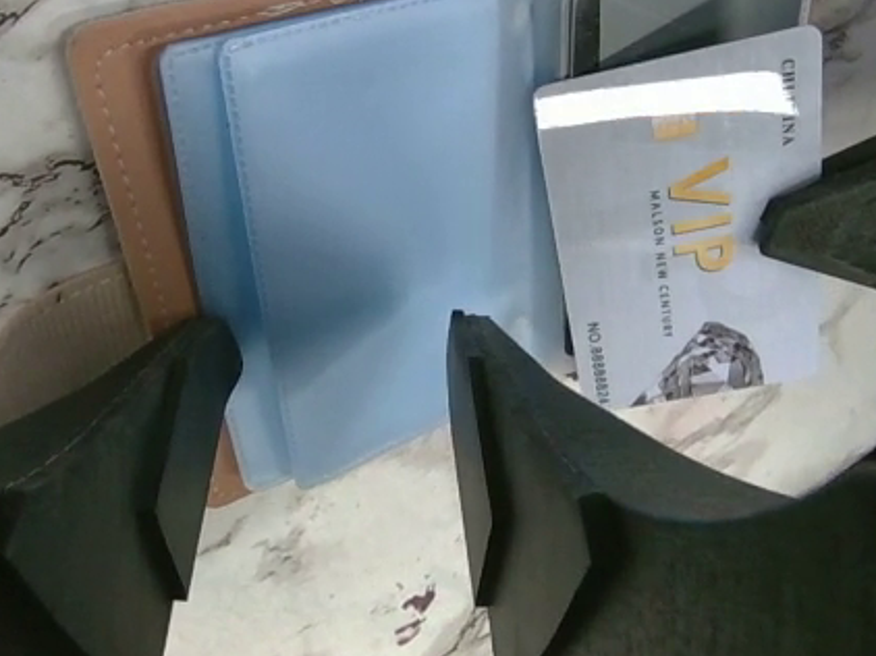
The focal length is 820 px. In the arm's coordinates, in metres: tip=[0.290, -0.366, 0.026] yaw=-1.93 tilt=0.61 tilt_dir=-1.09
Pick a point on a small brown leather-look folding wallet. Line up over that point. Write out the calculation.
Small brown leather-look folding wallet: at (113, 52)
Where the gripper would land: (320, 322)
Gap right in the picture ≈ -0.030 m
Gap up in the picture ≈ 0.053 m
Picture right, in the arm's axes = (cos(yaw), sin(yaw)) = (cos(-1.93), sin(-1.93)) = (-0.352, -0.936)
Picture up, in the arm's axes = (-sin(yaw), cos(yaw)) = (0.936, -0.352)
Move = gap right × picture right + gap up × picture up = -0.030 × (-0.352, -0.936) + 0.053 × (0.936, -0.352) = (0.060, 0.009) m
New position = tip + move = (0.290, -0.366) + (0.060, 0.009) = (0.350, -0.357) m
Length of the move = √(0.060² + 0.009²) = 0.061 m
Already lined up (within 0.02 m)? 0.061 ≥ 0.02, so no
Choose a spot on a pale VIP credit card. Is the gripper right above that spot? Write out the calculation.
Pale VIP credit card: at (671, 152)
Where the gripper would land: (320, 322)
Gap right in the picture ≈ 0.072 m
Gap up in the picture ≈ 0.026 m
Picture right, in the arm's axes = (cos(yaw), sin(yaw)) = (cos(-1.93), sin(-1.93)) = (-0.352, -0.936)
Picture up, in the arm's axes = (-sin(yaw), cos(yaw)) = (0.936, -0.352)
Move = gap right × picture right + gap up × picture up = 0.072 × (-0.352, -0.936) + 0.026 × (0.936, -0.352) = (-0.001, -0.077) m
New position = tip + move = (0.290, -0.366) + (-0.001, -0.077) = (0.289, -0.443) m
Length of the move = √((-0.001)² + (-0.077)²) = 0.077 m
Lined up (within 0.02 m)? 0.077 ≥ 0.02, so no
